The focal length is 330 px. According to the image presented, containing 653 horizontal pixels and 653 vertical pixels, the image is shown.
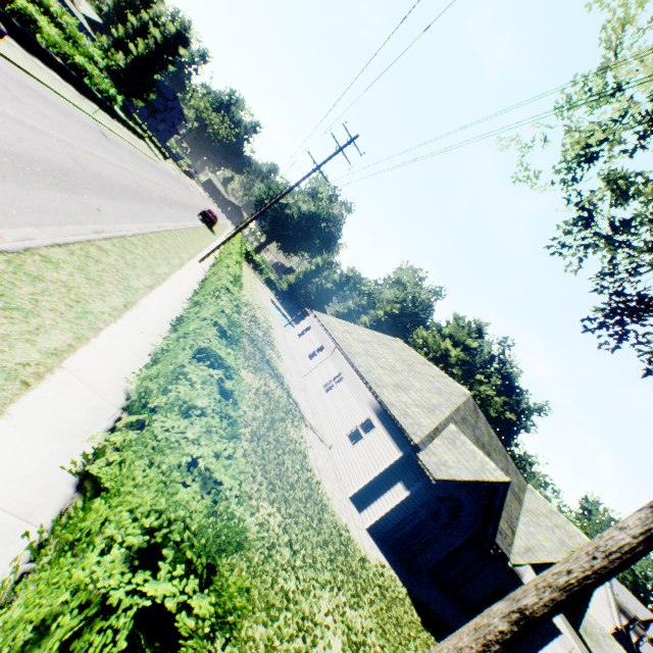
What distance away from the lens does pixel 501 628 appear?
5660 millimetres

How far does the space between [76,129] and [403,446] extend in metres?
21.5

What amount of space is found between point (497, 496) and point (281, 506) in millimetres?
9335

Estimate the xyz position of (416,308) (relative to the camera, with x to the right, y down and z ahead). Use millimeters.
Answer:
(20725, -4098, 74938)

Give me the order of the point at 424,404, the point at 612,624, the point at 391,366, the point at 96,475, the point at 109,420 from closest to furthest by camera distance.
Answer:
the point at 96,475
the point at 109,420
the point at 424,404
the point at 391,366
the point at 612,624

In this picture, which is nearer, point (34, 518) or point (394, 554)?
point (34, 518)

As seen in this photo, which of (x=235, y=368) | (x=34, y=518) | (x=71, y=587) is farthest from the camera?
(x=235, y=368)

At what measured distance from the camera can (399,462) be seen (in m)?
13.2

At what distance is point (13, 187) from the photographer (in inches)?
293

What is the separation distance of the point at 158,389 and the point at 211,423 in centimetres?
105

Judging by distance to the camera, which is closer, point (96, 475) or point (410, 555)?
point (96, 475)

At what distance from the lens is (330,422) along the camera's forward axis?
1730 centimetres

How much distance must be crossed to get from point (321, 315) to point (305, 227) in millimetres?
45852

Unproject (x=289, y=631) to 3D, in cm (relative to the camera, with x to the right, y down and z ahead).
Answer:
(-60, 489, 524)

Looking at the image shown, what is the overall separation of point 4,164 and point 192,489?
9606mm

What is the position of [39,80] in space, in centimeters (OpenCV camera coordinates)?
(-1431, -1228, 1627)

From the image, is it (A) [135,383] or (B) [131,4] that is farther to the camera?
(B) [131,4]

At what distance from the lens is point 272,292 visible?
56875 millimetres

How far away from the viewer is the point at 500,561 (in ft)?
55.4

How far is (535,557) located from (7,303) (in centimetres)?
2338

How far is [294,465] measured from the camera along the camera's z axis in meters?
10.1

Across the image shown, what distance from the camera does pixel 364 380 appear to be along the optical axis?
18.0 m

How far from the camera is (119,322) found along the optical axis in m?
7.14
